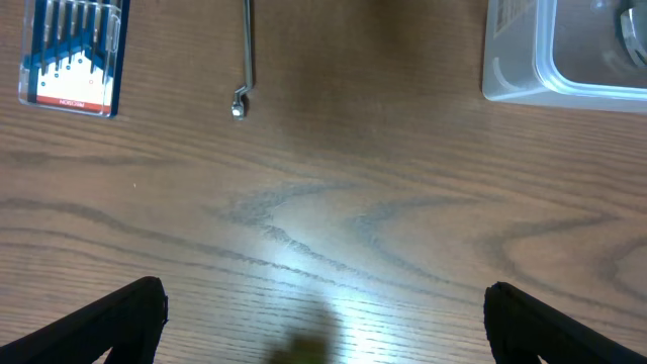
[request] Putting the thin metal key seen at 239,107 and the screwdriver seen at 48,20 in a lunchbox without changing their sideways order in the image, on which side does the thin metal key seen at 239,107 end up: right or left?
[reply] right
[request] Taking the top-left corner as the origin, which would have the minimum y pixel coordinate, the screwdriver seen at 48,20 or the thin metal key seen at 239,107?
[reply] the screwdriver
[request] Spin the picture half a turn in its own plane. Which side of the thin metal key seen at 239,107 is the screwdriver seen at 48,20 on then, left or right?
[reply] right
